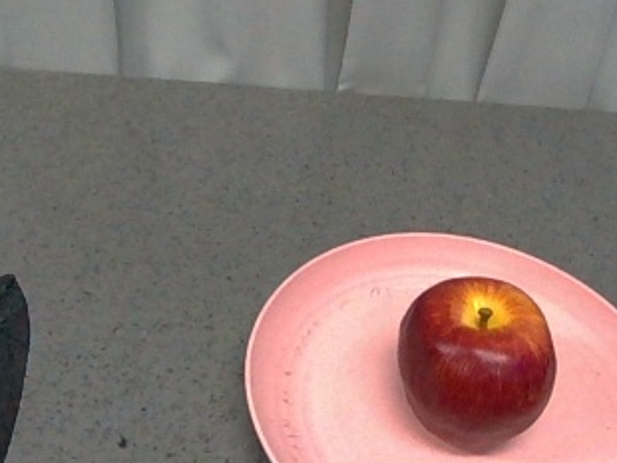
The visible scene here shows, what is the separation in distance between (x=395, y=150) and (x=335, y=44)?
0.12 m

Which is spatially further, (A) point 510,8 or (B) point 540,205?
(A) point 510,8

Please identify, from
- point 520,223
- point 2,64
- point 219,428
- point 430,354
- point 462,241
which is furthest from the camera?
point 2,64

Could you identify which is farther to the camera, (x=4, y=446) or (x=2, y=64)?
(x=2, y=64)

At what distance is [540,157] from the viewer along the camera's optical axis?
2.159 ft

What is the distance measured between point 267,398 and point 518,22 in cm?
40.8

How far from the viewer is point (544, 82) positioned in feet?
2.32

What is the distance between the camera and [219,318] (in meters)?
0.48

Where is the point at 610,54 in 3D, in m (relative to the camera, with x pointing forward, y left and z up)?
(0.699, -0.266, 0.157)

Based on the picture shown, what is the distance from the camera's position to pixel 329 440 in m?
0.41

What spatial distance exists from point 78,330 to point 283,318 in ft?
0.39

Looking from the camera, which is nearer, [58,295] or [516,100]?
[58,295]

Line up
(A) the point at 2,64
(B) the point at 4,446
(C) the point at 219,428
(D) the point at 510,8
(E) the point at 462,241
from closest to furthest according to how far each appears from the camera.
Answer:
1. (B) the point at 4,446
2. (C) the point at 219,428
3. (E) the point at 462,241
4. (D) the point at 510,8
5. (A) the point at 2,64

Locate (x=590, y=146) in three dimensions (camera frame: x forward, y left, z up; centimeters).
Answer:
(67.9, -23.9, 7.3)

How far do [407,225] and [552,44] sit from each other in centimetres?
23.6

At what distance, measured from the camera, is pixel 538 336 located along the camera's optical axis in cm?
38.7

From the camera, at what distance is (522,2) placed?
647mm

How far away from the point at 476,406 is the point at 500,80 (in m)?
0.40

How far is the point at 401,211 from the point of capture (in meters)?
0.58

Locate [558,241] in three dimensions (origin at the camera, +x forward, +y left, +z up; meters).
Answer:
(0.571, -0.176, -0.006)

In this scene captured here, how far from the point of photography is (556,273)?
1.634ft

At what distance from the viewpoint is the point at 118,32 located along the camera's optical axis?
0.70m

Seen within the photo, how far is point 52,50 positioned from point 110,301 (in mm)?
314
